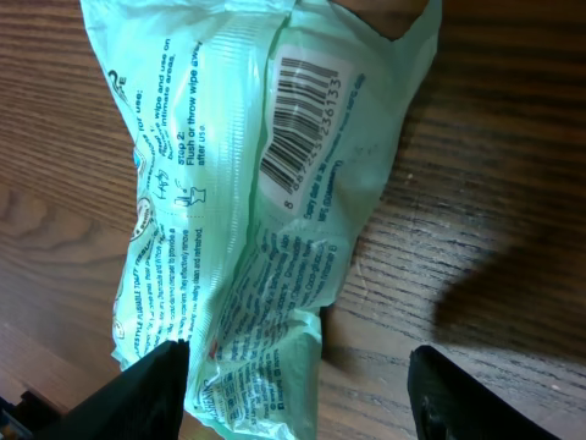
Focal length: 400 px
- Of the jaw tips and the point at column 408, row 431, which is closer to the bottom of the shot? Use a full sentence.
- The point at column 408, row 431 is nearer the bottom of the shot than the jaw tips.
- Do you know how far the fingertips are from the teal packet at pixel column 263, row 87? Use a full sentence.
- The gap between the jaw tips and the teal packet at pixel column 263, row 87 is about 6.3 centimeters.
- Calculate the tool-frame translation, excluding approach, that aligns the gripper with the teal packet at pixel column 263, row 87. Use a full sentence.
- In the end effector's frame, pointing the fingers straight at the teal packet at pixel column 263, row 87 calls for a shift of 0.7 centimeters to the left and 6.2 centimeters up.
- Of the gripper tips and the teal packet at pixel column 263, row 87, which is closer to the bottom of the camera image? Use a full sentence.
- The gripper tips are closer to the bottom edge than the teal packet at pixel column 263, row 87.
